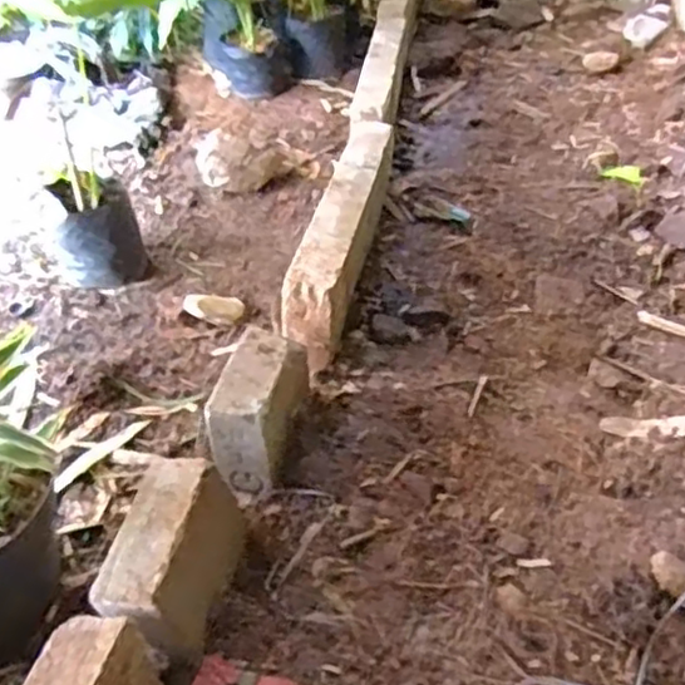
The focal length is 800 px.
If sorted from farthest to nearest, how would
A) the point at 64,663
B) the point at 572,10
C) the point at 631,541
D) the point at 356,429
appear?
the point at 572,10 → the point at 356,429 → the point at 631,541 → the point at 64,663

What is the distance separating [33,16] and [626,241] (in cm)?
149.4

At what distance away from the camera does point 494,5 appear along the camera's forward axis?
2.207 m

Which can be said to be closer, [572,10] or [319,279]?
[319,279]

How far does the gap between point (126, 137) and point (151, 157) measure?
0.297 ft

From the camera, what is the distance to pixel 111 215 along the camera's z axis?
1312 millimetres

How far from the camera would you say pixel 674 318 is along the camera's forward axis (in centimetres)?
123.6

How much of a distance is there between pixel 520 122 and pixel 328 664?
4.195 ft

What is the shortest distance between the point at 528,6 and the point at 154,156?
116.1 cm

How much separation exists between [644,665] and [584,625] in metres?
0.067

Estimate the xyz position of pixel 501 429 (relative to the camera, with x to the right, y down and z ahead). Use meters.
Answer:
(0.213, 0.117, 1.075)

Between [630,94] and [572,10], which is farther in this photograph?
[572,10]

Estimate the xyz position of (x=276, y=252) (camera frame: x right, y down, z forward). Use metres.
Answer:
(-0.120, -0.164, 1.449)

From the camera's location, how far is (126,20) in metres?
1.956

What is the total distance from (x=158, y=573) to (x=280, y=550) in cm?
19.4

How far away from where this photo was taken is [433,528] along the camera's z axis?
37.44 inches

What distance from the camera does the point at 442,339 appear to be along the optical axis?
121.6cm

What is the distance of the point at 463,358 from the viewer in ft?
3.883

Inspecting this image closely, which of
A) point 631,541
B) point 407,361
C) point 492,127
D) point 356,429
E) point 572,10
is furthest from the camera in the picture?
point 572,10

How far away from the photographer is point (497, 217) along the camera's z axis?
4.771ft

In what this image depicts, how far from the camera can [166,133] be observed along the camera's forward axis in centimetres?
181.5

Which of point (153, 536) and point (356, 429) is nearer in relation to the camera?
point (153, 536)

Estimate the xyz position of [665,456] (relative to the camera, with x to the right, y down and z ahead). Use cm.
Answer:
(40.8, 14.3, 101.0)
